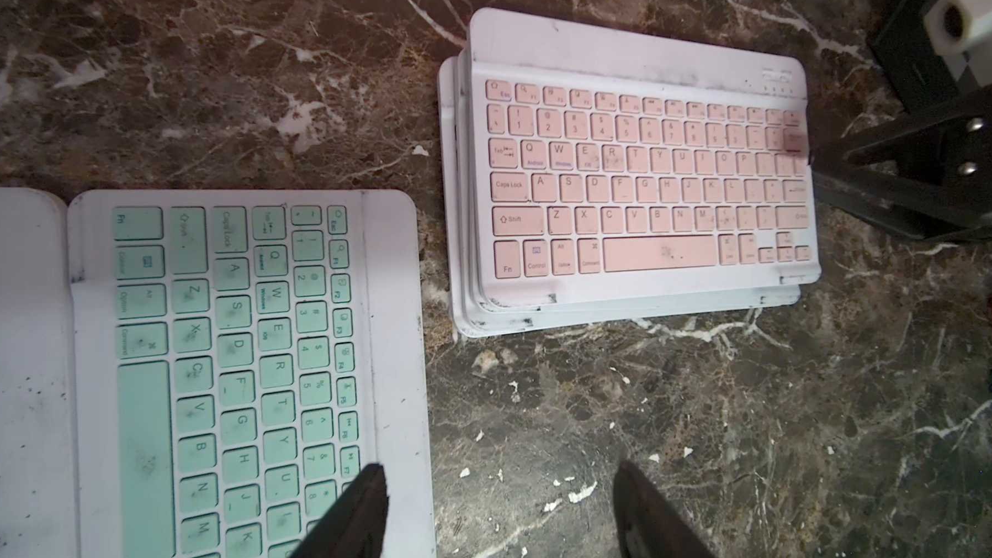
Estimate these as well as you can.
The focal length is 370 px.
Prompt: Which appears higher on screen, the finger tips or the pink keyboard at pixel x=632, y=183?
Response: the pink keyboard at pixel x=632, y=183

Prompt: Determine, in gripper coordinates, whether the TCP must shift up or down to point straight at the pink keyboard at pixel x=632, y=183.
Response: up

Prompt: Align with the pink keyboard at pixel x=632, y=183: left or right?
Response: right

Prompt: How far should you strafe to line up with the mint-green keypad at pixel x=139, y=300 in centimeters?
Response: left by 16.2

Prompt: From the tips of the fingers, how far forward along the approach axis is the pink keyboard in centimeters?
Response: 16.1

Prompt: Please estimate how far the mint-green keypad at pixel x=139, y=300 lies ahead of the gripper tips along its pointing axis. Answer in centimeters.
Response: 8.2

